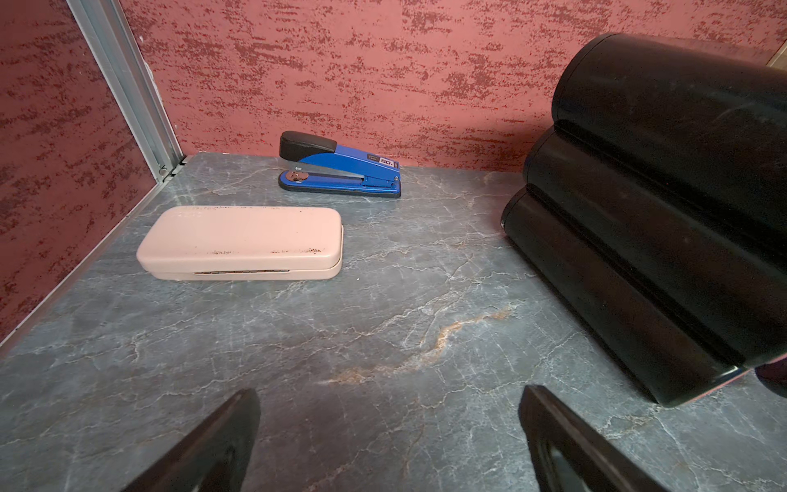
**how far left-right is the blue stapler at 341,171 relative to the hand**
left by 6.2 cm

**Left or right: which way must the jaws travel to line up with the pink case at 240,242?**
left

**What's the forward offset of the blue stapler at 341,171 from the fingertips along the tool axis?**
28.7 cm

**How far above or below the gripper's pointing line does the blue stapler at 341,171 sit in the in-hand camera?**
up by 0.7 cm

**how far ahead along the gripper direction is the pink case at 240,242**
15.2 cm

